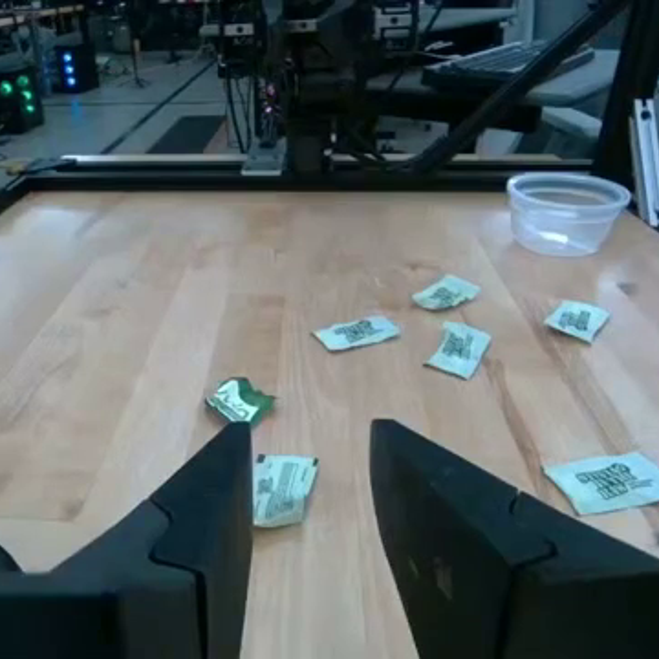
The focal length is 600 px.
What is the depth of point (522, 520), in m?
0.067
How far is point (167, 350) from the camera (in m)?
0.433
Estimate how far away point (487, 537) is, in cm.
6.4
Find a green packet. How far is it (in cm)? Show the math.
Position in the image: (237, 399)
Edge pixels: (219, 386), (263, 417)
Apparent size = √((263 - 219)² + (417 - 386)²) = 54 px
True size ≈ 3.4 cm
Depth = focal length · true size / apparent size = 600 · 3.4 / 54 = 37.8 cm
